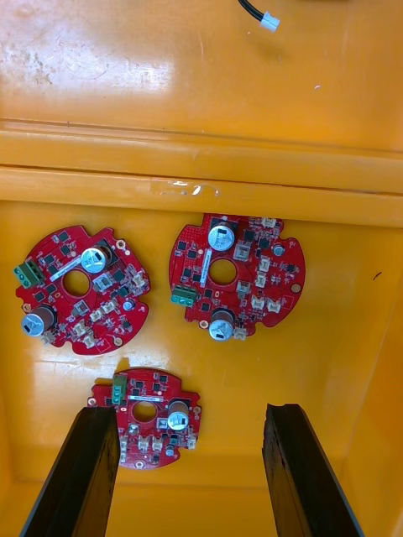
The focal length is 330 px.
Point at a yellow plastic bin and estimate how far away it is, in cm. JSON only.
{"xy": [144, 123], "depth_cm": 19.9}
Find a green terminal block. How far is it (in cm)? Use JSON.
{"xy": [28, 274], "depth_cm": 21.6}
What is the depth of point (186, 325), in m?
0.246
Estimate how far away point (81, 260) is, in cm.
20.5
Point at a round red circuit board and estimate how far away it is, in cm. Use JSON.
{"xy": [269, 277], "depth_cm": 21.9}
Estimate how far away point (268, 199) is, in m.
0.151
